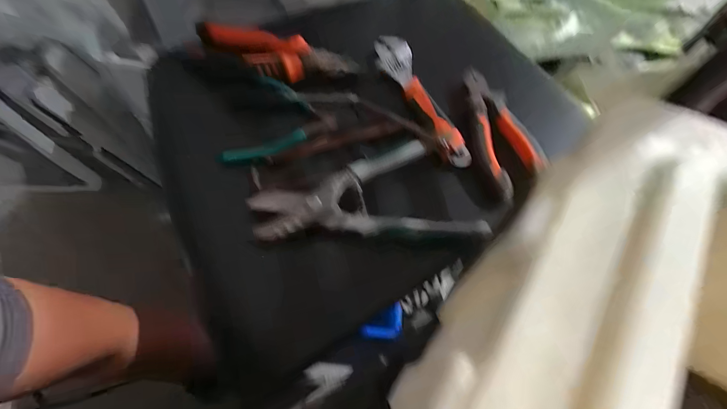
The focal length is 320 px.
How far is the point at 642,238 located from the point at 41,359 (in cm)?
39.3

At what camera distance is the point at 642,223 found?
10.8 cm

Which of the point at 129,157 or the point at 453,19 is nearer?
the point at 453,19

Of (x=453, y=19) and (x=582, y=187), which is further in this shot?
(x=453, y=19)

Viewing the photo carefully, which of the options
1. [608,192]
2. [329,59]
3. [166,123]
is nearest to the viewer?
[608,192]

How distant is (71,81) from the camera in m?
0.567

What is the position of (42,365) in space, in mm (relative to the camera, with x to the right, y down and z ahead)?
(-254, 128, 252)

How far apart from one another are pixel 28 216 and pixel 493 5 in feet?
3.963

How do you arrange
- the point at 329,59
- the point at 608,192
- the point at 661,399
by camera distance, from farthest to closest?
the point at 329,59, the point at 608,192, the point at 661,399

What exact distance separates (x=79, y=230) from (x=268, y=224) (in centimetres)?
89.1

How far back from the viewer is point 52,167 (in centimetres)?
92.9

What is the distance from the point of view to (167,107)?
0.513m

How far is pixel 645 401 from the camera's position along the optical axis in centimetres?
8.1

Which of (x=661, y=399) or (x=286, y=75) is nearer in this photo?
(x=661, y=399)

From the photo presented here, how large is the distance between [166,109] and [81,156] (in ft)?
1.145

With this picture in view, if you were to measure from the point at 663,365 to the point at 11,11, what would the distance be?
2.463 ft

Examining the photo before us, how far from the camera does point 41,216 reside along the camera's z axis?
2.688 feet

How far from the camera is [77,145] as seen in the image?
664 mm

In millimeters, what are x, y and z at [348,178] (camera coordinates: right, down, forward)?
(-13, -22, 276)

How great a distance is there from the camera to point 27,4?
452mm

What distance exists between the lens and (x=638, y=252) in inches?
4.05

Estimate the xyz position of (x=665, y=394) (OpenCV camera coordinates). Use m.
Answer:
(0.077, 0.049, 0.081)

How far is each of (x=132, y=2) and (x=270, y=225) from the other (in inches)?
22.50
